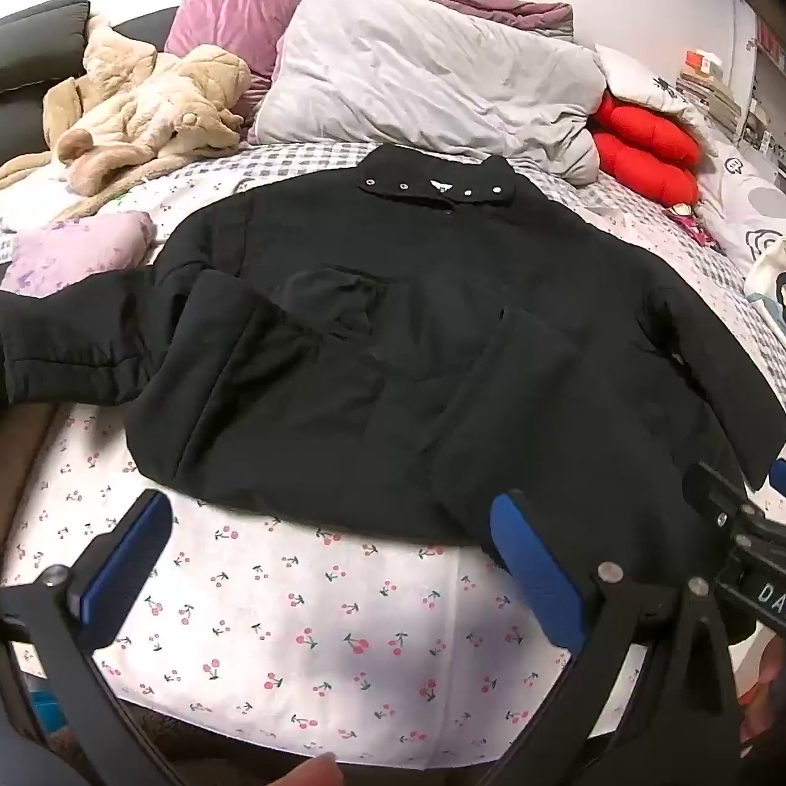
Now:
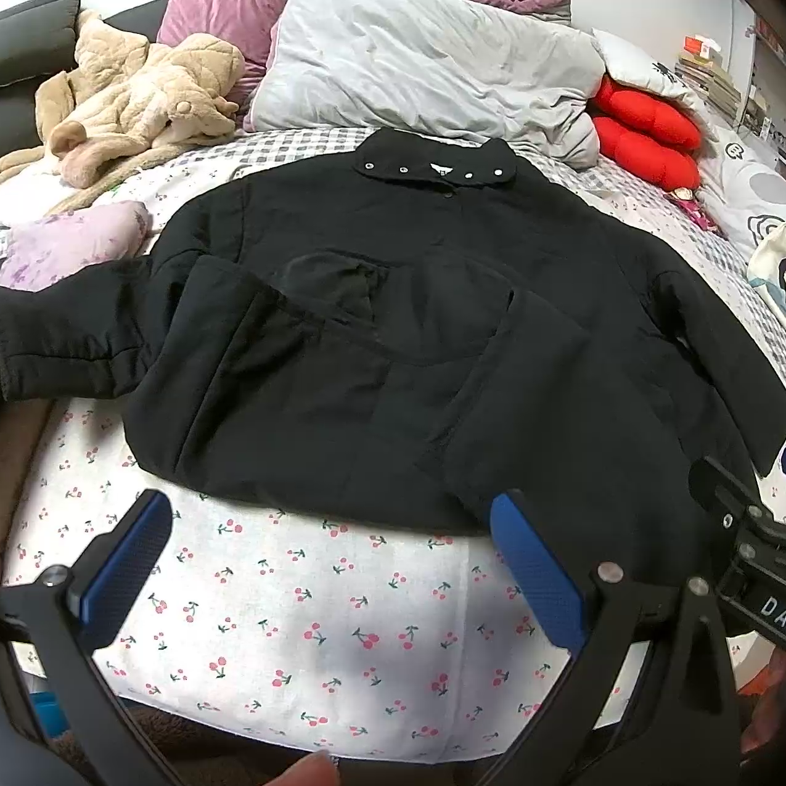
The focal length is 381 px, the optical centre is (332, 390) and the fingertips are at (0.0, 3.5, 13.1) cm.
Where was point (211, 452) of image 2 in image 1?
[209, 461]
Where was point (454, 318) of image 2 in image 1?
[448, 334]
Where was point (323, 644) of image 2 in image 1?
[314, 649]
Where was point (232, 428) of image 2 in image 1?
[231, 437]
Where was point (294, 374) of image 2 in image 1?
[292, 386]
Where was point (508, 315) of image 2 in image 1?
[498, 333]
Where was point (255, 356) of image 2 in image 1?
[256, 368]
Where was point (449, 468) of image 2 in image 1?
[437, 480]
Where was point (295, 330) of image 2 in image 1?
[294, 343]
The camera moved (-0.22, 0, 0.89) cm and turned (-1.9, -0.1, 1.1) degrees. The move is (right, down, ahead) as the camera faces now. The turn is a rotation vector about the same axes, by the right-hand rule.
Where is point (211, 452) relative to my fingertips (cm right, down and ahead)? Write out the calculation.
Same point in image 1: (209, 461)
Lens distortion: small
Corrected for the turn = (209, 461) rotated by (1.9, 0.1, -1.1) degrees = (212, 450)
Shift in y = 450 - 452 = -2 px, too small to triangulate
Depth by eye: about 25.1 cm
Right of the camera: about -8.4 cm
Down from the camera: about 4.3 cm
From the fingertips = (right, down, depth) - fingertips = (-8.4, 4.3, 25.1) - (0.0, 3.5, 13.1) = (-8.4, 0.8, 12.0) cm
Would closing now pinch that exact spot? no
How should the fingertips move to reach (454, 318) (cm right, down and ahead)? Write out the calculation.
Same point in image 1: (448, 334)
Lens distortion: small
Corrected for the turn = (448, 334) rotated by (1.9, 0.1, -1.1) degrees = (448, 319)
Shift in x = 448 - 454 = -6 px, too small to triangulate
Depth by eye: about 26.6 cm
Right of the camera: about 8.9 cm
Down from the camera: about -5.3 cm
From the fingertips = (right, down, depth) - fingertips = (8.9, -5.3, 26.6) - (0.0, 3.5, 13.1) = (8.9, -8.8, 13.5) cm
Would closing now pinch that exact spot? no
